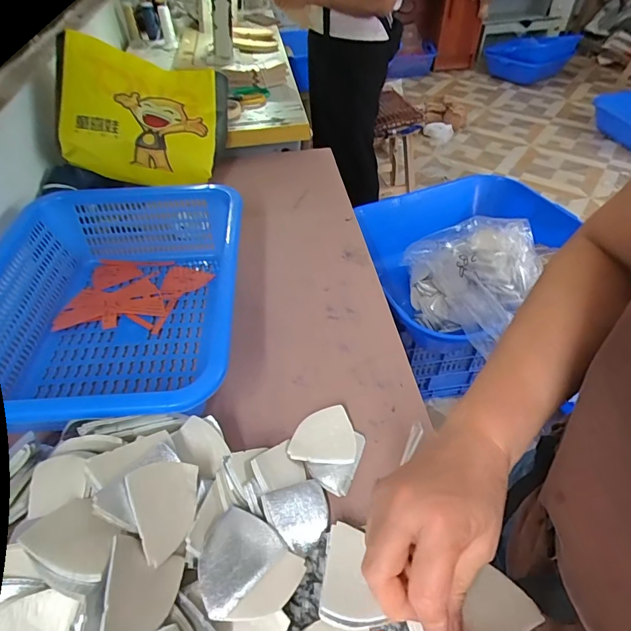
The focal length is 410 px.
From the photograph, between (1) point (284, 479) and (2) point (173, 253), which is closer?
(1) point (284, 479)

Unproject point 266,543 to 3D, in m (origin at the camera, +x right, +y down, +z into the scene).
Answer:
(-0.046, 0.213, 0.384)

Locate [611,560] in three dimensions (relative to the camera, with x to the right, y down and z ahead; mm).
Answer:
(154, 127, 214)

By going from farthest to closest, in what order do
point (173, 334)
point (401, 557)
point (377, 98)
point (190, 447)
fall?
point (377, 98), point (173, 334), point (190, 447), point (401, 557)

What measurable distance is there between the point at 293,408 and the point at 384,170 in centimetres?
170.2

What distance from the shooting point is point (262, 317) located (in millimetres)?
646

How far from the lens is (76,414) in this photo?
407mm

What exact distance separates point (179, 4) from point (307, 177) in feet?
3.128

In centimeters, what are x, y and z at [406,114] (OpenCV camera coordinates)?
(34.8, -77.1, 157.7)

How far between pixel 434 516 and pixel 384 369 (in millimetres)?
354

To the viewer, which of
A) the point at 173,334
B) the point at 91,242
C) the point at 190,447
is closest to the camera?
the point at 190,447

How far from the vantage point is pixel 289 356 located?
0.599 m

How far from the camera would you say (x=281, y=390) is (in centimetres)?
56.3

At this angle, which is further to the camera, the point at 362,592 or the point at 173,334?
the point at 173,334

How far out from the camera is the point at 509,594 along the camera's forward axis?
0.271m

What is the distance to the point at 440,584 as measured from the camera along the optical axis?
0.221 m

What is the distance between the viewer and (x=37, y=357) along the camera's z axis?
0.588 meters

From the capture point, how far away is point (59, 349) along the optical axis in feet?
1.981

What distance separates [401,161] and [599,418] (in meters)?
2.216

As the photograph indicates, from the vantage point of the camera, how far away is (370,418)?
1.751ft

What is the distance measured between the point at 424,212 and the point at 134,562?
1114mm

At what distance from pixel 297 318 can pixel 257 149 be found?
517 mm

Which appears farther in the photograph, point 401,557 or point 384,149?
point 384,149
